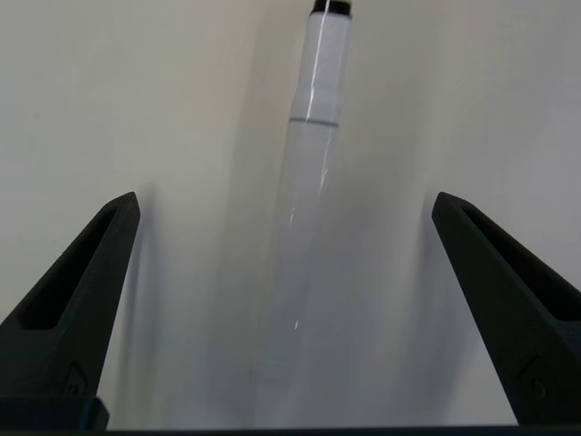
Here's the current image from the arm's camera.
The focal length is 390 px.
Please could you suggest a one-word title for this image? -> Pen
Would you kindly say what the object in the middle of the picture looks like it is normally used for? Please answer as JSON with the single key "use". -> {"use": "writing or drawing"}
Camera distance of the marker located at 313,199? -> 13.8 centimeters
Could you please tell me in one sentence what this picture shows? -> A slim, whitish, pen-like object with a black tip lies on a plain pale surface between two dark gripper fingers.
How far away does the point at 203,410 sit from the point where this was shot? -> 15.0 centimeters
Camera-to-point at 72,91 range? -> 12.7 centimeters
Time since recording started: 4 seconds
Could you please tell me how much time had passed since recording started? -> 4 seconds
